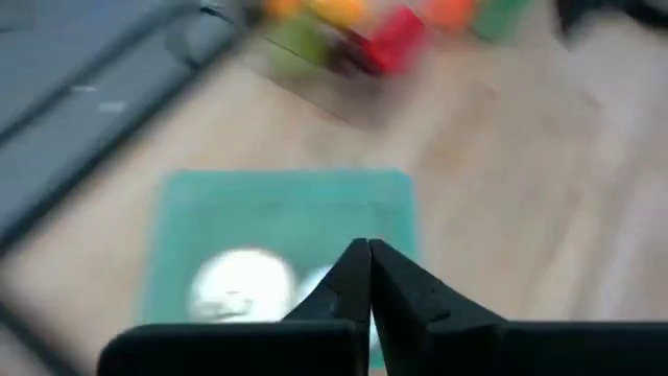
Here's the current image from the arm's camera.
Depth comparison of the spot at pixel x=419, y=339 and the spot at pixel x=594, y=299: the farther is the spot at pixel x=594, y=299.
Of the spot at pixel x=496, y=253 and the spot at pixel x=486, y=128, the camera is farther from the spot at pixel x=486, y=128.
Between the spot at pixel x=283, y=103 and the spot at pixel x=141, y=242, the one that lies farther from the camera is the spot at pixel x=283, y=103.
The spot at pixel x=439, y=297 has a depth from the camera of 67 millimetres.
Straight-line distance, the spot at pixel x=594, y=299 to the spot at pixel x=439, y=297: 432 millimetres.
